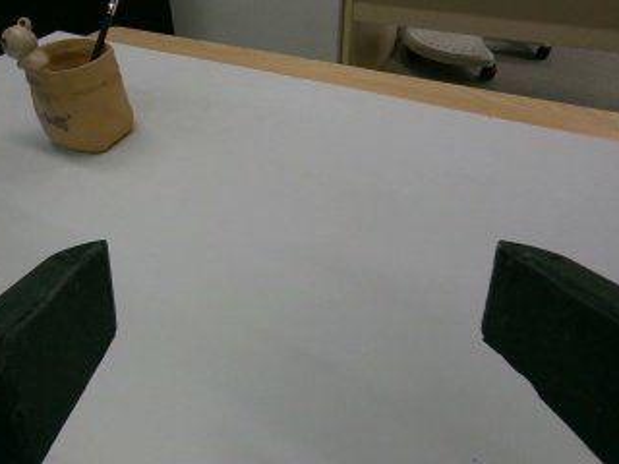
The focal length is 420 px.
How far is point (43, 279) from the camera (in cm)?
7.4
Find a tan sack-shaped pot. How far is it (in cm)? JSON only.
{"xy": [82, 109], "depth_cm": 34.6}
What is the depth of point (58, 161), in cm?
37.1
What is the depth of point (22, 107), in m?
0.454
